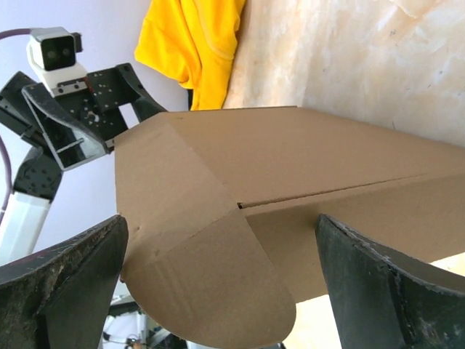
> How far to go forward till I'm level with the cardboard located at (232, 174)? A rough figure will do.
~3 cm.
